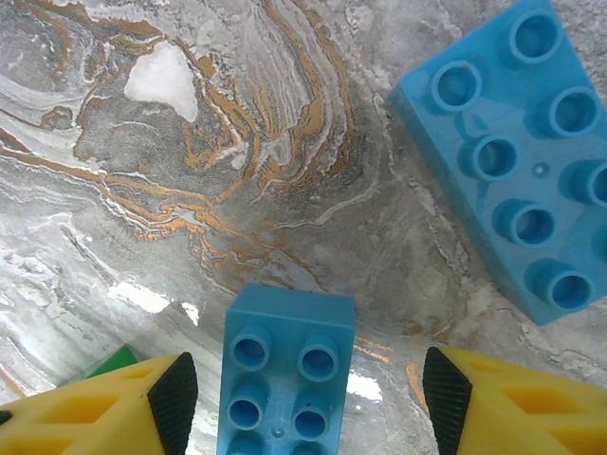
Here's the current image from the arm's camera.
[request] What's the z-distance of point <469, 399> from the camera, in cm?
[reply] Around 6.9 cm.
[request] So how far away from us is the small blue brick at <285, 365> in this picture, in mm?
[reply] The depth is 90 mm.
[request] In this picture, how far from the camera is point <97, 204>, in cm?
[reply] Looks like 10.8 cm.
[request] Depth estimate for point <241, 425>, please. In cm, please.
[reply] I'd say 9.0 cm.
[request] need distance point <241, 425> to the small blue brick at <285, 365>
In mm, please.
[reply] Roughly 18 mm.
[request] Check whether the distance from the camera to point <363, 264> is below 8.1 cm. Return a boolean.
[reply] false
